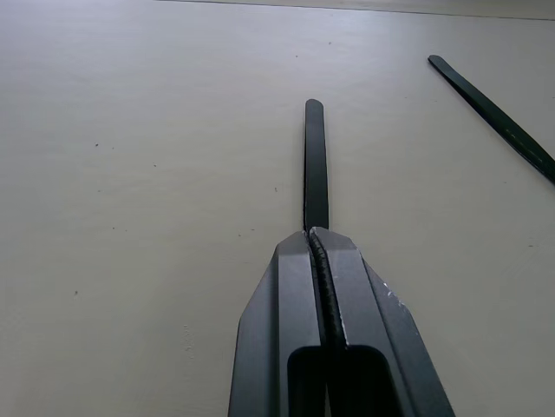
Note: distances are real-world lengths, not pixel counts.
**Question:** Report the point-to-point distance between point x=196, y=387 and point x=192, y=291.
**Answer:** 2.4 centimeters

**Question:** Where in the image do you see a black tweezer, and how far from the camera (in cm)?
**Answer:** x=316, y=166, 12.4 centimeters

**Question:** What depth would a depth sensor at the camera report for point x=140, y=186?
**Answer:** 11.7 centimeters

